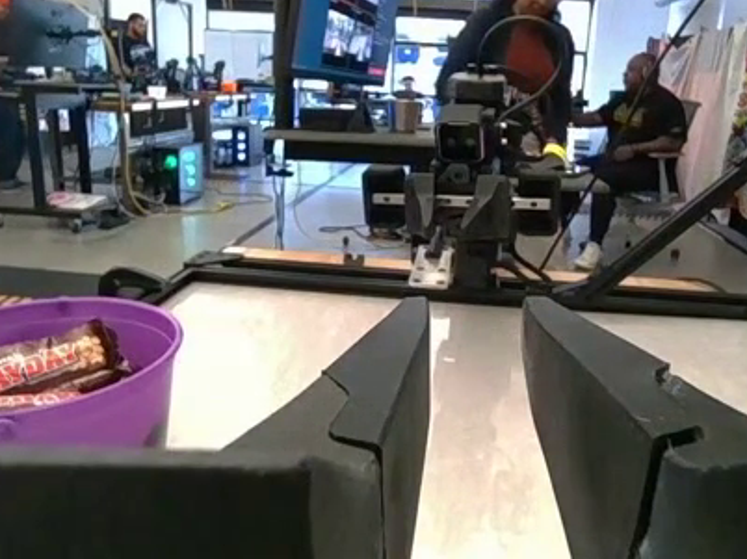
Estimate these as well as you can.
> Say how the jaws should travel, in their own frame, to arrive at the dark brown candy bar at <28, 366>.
It's 23.6 centimeters to the left, 13.4 centimeters down and 19.7 centimeters forward in the gripper's frame.
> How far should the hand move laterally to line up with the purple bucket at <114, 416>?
Approximately 16.2 centimeters to the left.
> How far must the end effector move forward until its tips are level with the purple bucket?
Close to 14.7 centimeters.
